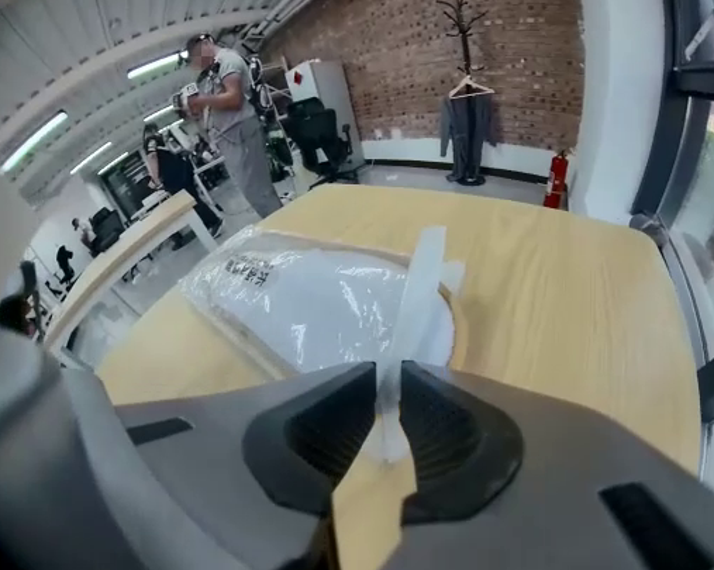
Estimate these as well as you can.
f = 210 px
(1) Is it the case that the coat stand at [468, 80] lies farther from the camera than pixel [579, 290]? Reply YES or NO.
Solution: YES.
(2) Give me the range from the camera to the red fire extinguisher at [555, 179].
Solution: About 1048 millimetres.
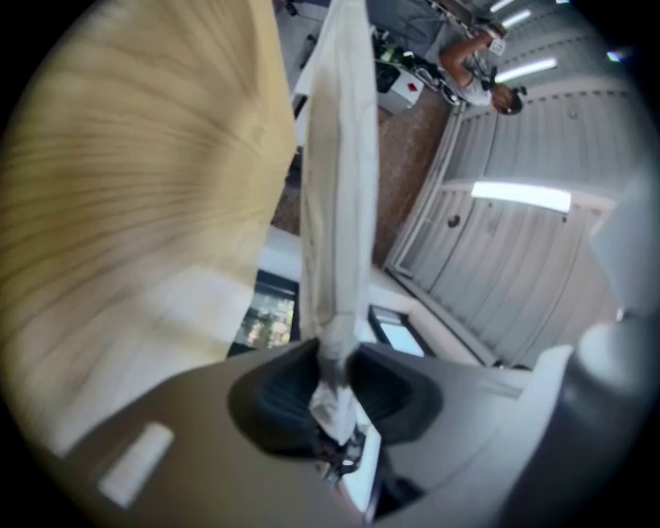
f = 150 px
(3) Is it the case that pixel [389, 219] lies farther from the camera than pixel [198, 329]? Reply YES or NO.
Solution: YES.
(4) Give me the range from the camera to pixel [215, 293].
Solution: About 213 millimetres.
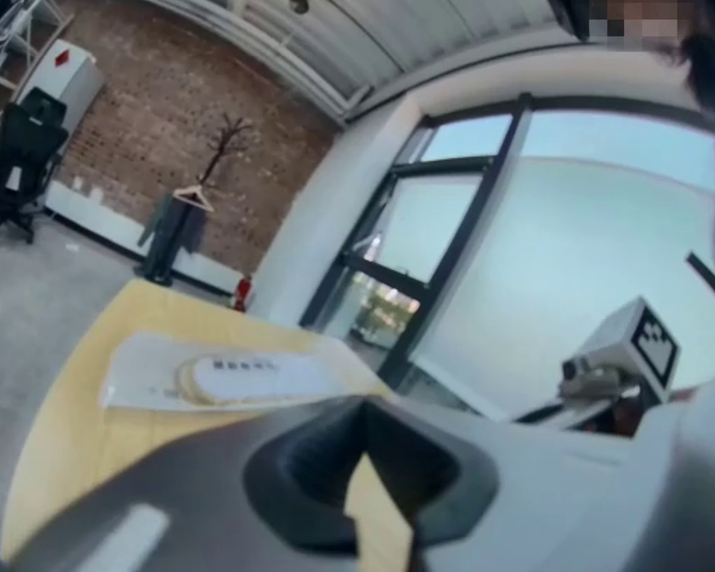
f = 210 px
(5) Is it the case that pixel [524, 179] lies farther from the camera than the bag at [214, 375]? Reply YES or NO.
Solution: YES.
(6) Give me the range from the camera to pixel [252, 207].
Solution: About 2206 millimetres.
